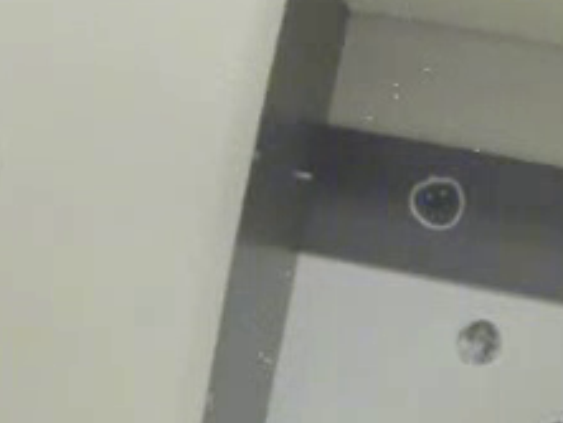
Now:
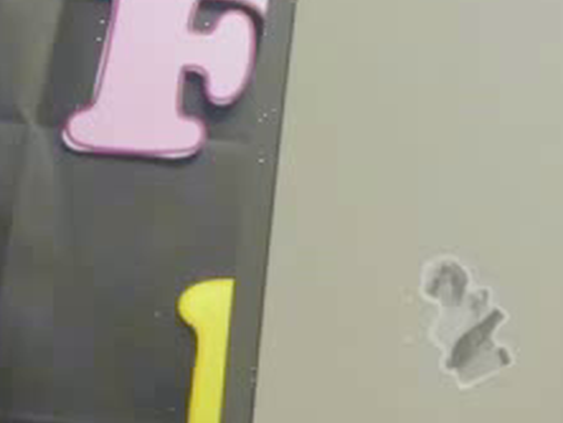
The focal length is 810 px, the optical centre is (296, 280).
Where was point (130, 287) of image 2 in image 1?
hidden
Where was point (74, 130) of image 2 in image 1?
out of view
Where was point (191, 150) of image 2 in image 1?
out of view
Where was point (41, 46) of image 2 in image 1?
out of view
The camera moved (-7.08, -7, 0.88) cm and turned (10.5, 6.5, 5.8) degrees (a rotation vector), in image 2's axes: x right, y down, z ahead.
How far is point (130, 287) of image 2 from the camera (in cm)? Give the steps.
In image 1: hidden, so can't triangulate
Depth: about 102.1 cm
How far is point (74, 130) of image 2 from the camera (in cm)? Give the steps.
In image 1: out of view, so can't triangulate
Depth: about 106.8 cm
